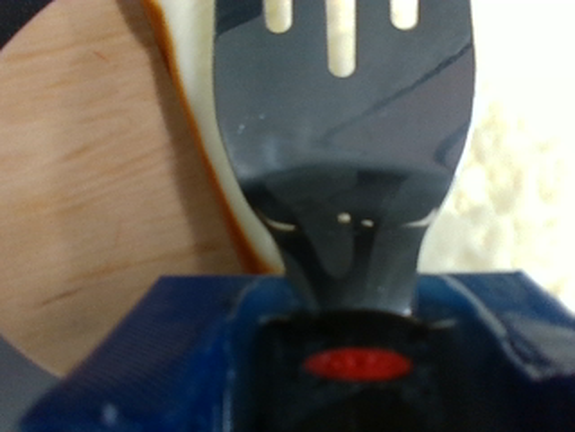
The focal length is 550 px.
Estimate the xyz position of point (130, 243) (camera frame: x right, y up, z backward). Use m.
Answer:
(-0.037, -0.006, -0.122)

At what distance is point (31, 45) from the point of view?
0.445 ft

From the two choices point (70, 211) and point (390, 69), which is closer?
point (390, 69)

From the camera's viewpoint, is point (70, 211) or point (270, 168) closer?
point (270, 168)

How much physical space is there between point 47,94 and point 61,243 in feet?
0.12

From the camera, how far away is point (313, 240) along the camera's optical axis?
0.10 meters

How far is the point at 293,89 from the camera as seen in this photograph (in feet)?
0.32

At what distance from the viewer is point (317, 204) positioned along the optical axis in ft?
0.31

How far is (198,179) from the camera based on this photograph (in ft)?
0.42

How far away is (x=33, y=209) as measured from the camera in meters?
0.12

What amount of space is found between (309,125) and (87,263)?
6.0 cm

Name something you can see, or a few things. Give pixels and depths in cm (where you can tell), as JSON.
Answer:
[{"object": "black slotted spatula", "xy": [340, 108], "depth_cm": 9.7}, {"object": "pale slice", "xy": [513, 198]}]

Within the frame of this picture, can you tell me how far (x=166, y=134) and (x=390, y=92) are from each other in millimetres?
58

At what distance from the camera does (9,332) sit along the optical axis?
11.7 centimetres

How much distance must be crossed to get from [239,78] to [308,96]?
1.2cm

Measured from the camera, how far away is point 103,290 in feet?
0.39

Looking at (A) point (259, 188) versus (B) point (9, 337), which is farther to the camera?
(B) point (9, 337)

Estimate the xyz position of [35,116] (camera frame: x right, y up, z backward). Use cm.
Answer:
(-6.2, 2.3, -13.0)
